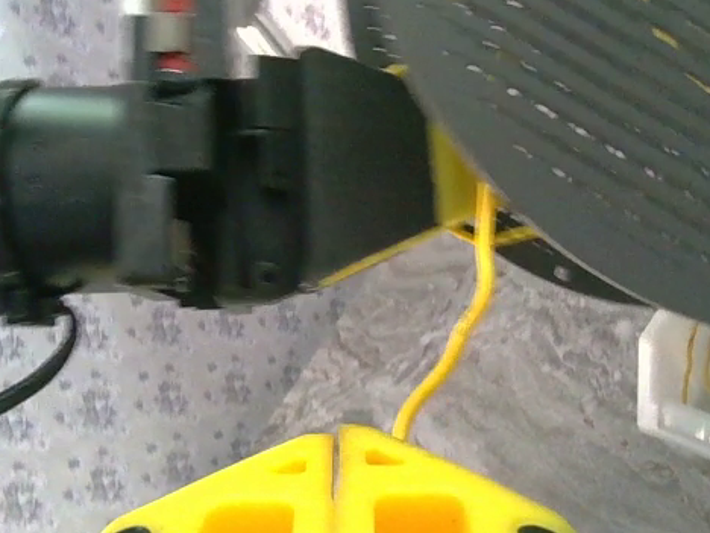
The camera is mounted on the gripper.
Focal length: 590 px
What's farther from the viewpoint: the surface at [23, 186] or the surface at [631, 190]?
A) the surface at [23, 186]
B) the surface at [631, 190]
A
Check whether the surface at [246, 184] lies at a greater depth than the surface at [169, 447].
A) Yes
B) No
B
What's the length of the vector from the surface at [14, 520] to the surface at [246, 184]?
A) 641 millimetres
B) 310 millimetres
A
